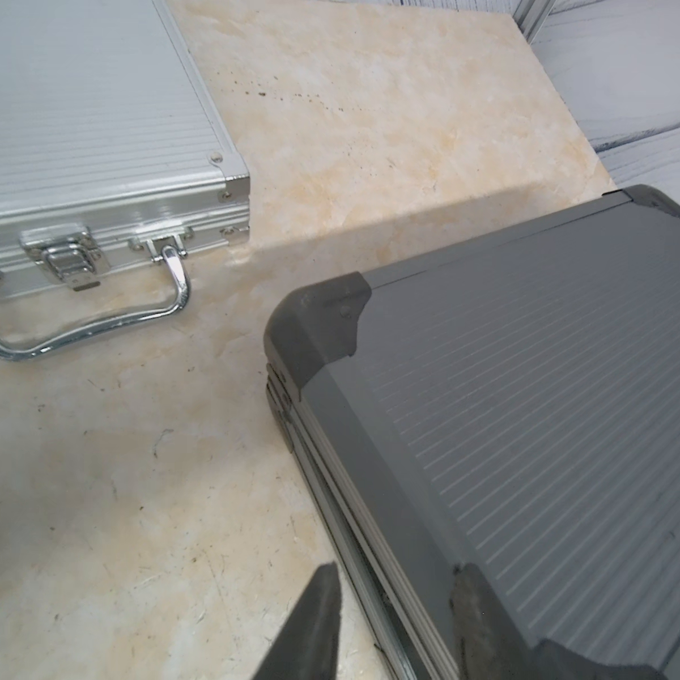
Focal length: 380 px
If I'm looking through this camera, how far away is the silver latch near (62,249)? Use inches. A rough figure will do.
8 inches
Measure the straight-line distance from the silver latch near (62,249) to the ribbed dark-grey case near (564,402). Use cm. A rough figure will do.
26 centimeters
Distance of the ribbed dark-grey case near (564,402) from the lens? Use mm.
171 millimeters
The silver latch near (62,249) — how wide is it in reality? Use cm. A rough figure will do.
3 centimeters
